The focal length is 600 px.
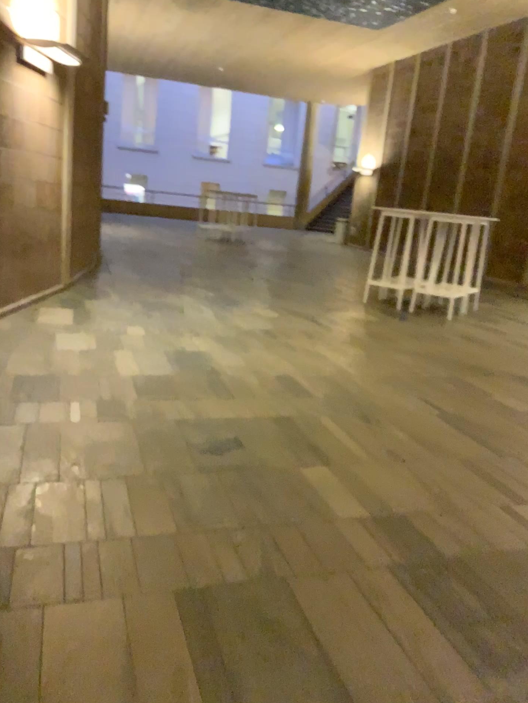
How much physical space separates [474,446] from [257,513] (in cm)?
148

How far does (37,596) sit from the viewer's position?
174cm

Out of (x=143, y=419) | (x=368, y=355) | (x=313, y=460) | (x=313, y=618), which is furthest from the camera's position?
(x=368, y=355)

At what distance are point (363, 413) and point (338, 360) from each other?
3.56ft

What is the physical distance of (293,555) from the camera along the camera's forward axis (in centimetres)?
208

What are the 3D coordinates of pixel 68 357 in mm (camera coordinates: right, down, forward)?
(-1292, 43, 3948)

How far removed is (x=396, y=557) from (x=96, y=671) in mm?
1089

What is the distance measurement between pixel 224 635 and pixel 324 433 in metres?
1.64

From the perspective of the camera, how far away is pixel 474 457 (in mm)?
3082

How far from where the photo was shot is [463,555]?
7.18 feet

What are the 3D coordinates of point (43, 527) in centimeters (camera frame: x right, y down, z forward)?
(-77, 61, 208)

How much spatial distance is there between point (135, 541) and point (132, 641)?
18.6 inches

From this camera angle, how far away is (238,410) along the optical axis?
3.37 metres

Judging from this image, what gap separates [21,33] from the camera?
4.77m

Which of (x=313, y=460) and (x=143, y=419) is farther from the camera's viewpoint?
(x=143, y=419)

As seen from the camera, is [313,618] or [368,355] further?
[368,355]

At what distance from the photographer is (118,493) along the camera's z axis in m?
2.35

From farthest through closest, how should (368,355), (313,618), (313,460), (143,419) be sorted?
1. (368,355)
2. (143,419)
3. (313,460)
4. (313,618)

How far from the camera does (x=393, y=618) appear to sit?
1.81m

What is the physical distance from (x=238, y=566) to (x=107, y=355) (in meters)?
2.42

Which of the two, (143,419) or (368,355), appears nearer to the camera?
(143,419)

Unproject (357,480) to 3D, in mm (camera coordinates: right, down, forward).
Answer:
(422, 580, 2699)

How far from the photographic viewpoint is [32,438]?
9.05 ft
